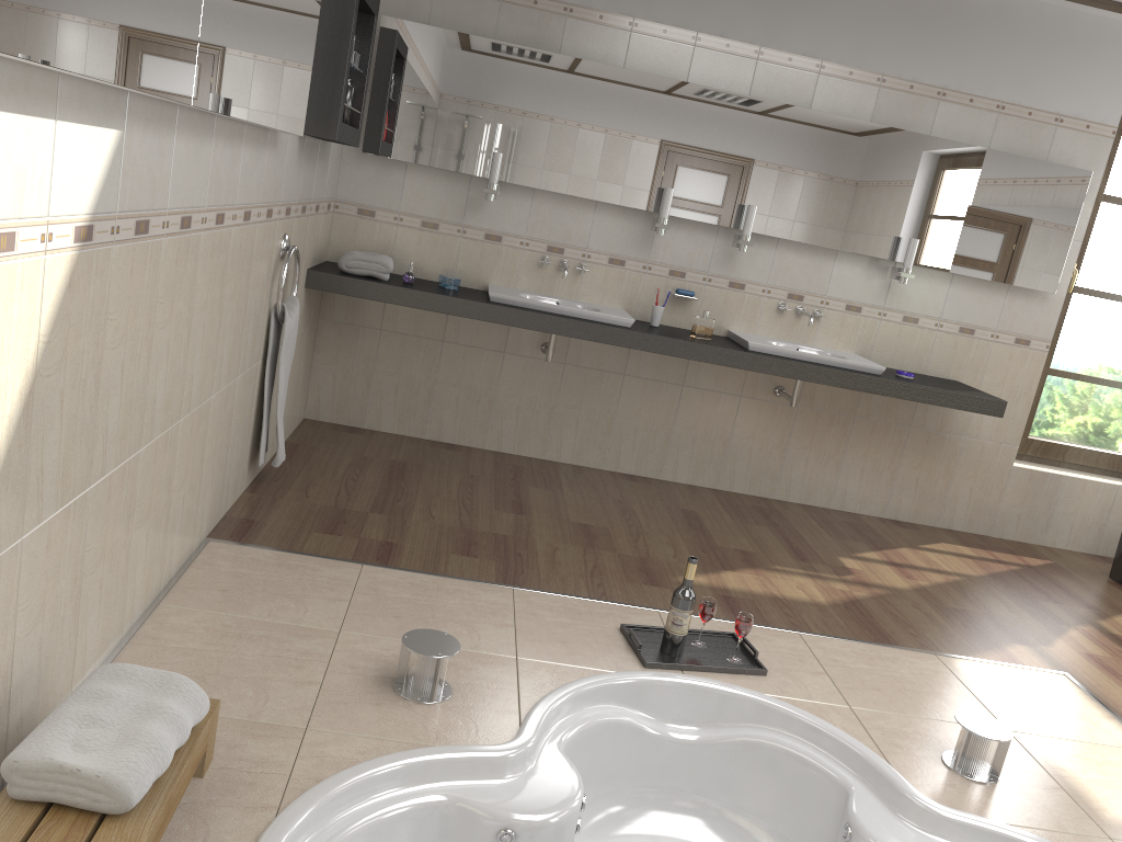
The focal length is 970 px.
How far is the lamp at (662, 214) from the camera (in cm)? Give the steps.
Endpoints: (666, 187), (660, 235)
Physical size ≈ 22.5 cm
Size in pixels = sqrt((666 - 660)^2 + (235 - 187)^2) = 48 px
Depth = focal length * physical size / size in pixels = 970 * 22.5 / 48 = 454.7 cm
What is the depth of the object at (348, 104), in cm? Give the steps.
Endpoints: (349, 79), (346, 124)
Physical size ≈ 17.9 cm
Size in pixels = sqrt((349 - 346)^2 + (124 - 79)^2) = 45 px
Depth = focal length * physical size / size in pixels = 970 * 17.9 / 45 = 385.8 cm
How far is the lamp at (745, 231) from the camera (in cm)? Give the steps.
Endpoints: (750, 204), (740, 251)
Physical size ≈ 22.8 cm
Size in pixels = sqrt((750 - 740)^2 + (251 - 204)^2) = 48 px
Depth = focal length * physical size / size in pixels = 970 * 22.8 / 48 = 460.8 cm
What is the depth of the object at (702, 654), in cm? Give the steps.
Endpoints: (628, 643), (757, 653)
Physical size ≈ 40.3 cm
Size in pixels = sqrt((757 - 628)^2 + (653 - 643)^2) = 129 px
Depth = focal length * physical size / size in pixels = 970 * 40.3 / 129 = 303.0 cm
